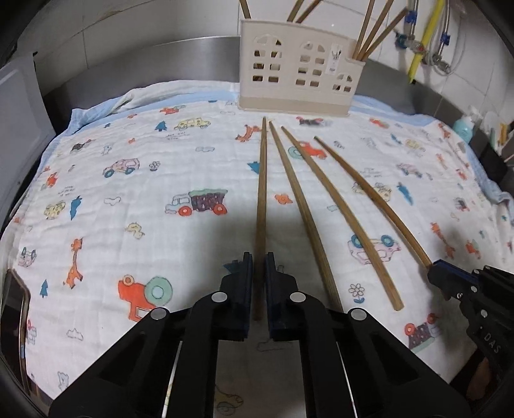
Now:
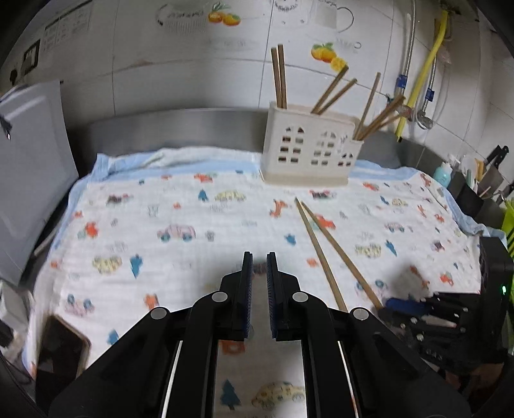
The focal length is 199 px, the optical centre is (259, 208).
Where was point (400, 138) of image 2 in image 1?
[413, 81]
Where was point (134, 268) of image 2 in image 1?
[72, 210]
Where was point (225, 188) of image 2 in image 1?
[189, 117]
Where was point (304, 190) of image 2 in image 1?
[289, 116]
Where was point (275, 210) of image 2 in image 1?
[244, 134]
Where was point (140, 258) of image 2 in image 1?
[80, 198]
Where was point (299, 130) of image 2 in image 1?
[275, 42]
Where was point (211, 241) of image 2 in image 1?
[153, 171]
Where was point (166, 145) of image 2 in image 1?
[137, 86]
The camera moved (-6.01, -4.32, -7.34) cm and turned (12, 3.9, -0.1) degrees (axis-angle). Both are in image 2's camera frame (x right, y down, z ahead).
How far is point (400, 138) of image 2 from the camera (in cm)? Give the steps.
In image 1: (413, 81)
Lens distortion: too large to triangulate
Depth by eye ≈ 49.1 cm
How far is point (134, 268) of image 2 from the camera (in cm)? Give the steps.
In image 1: (72, 210)
Lens distortion: too large to triangulate
Depth by eye ≈ 20.0 cm
